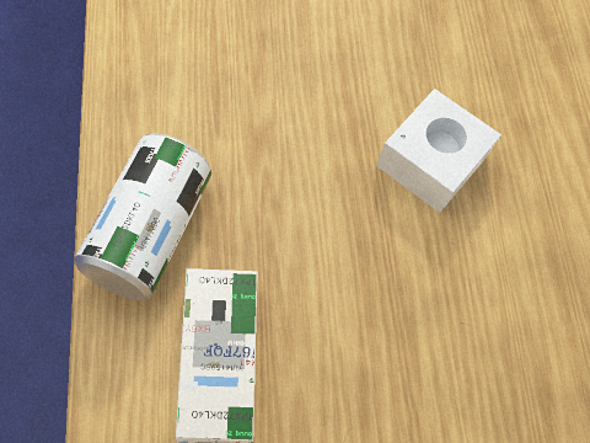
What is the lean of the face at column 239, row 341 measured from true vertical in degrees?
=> 90 degrees.
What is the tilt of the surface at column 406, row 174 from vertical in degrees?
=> 0 degrees.
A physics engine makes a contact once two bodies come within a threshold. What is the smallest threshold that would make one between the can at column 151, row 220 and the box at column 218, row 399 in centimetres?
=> 1.5 centimetres.
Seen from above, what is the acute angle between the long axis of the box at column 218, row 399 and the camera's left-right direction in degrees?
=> 90 degrees.
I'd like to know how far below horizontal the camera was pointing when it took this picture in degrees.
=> 66 degrees.
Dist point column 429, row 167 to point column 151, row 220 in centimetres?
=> 23.2 centimetres.
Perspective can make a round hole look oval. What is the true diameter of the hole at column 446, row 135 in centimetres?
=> 3.5 centimetres.
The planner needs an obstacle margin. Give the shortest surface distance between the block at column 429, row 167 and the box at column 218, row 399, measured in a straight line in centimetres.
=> 15.5 centimetres.
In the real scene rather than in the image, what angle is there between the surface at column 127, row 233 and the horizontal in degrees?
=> 5 degrees.
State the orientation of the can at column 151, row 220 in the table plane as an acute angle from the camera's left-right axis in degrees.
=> 69 degrees.
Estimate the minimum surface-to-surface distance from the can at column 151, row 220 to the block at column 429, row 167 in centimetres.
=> 14.6 centimetres.
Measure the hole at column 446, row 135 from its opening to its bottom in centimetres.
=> 2.2 centimetres.
